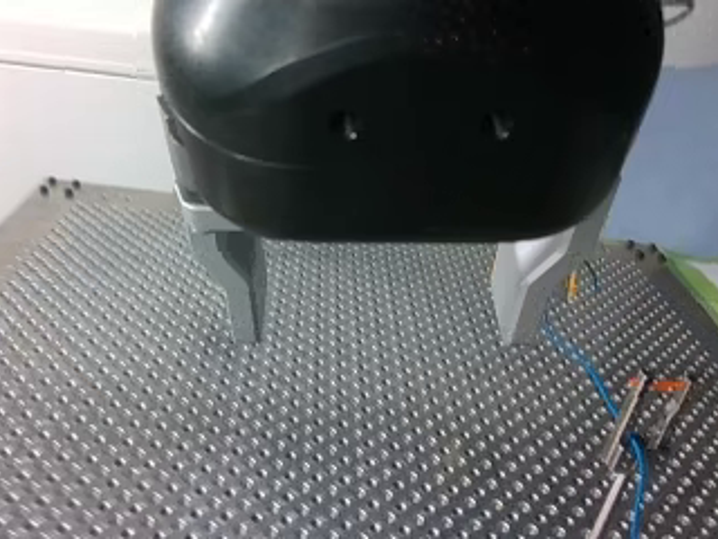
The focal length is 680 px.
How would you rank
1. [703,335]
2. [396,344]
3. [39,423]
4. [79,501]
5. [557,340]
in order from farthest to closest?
[703,335], [557,340], [396,344], [39,423], [79,501]

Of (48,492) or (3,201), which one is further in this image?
(3,201)

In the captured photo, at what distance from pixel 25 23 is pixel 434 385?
3.444 feet

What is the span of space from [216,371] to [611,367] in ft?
1.244

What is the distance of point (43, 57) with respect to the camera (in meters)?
1.244

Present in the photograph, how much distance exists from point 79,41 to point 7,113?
204 millimetres

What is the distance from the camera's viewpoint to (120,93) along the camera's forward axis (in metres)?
1.280

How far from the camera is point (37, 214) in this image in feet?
2.592

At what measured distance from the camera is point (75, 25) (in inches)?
48.13

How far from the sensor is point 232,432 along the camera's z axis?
0.517 meters

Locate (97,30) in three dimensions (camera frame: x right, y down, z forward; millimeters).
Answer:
(-471, -430, 1229)

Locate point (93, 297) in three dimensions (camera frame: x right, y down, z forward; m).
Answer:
(-0.259, 0.027, 0.655)

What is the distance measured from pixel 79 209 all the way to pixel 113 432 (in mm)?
398

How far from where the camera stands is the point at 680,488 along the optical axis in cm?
53.6

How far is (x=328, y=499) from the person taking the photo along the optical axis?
1.550ft

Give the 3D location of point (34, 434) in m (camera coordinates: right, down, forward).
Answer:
(-0.236, 0.120, 0.486)

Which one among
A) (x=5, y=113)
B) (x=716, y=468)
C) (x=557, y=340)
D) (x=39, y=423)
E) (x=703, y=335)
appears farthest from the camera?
(x=5, y=113)

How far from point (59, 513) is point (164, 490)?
0.067 meters

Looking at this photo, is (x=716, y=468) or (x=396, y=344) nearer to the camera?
(x=716, y=468)

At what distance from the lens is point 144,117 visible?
129.9 cm

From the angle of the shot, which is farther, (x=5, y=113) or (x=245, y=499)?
(x=5, y=113)

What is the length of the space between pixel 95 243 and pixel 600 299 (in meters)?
0.573

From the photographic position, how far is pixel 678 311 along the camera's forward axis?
0.796 meters
